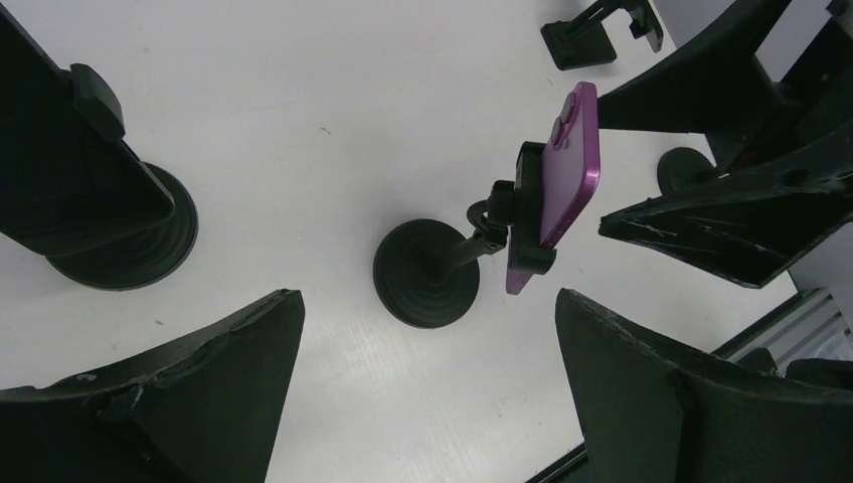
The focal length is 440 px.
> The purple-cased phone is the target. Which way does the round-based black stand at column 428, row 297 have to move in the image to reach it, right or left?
right
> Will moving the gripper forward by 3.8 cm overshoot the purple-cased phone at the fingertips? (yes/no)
no
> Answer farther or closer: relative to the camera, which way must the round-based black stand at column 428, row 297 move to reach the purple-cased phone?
closer
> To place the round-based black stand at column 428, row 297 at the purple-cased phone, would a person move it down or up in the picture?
up
